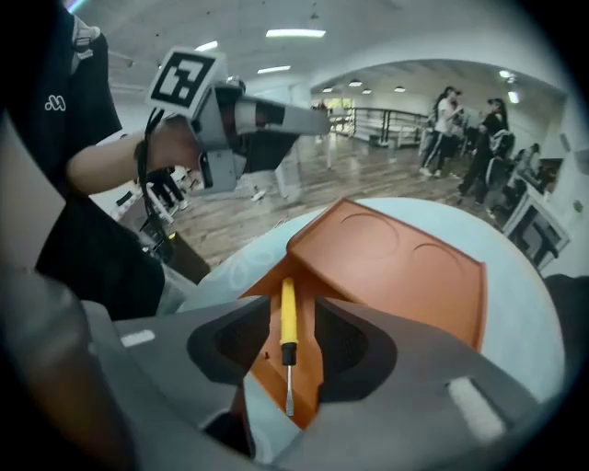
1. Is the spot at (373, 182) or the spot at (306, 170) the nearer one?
The spot at (373, 182).
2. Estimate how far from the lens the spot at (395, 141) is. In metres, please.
About 2.64 meters.
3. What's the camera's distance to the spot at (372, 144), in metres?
About 2.93 meters.
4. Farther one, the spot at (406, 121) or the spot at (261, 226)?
The spot at (406, 121).
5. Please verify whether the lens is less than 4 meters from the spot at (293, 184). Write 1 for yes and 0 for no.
1
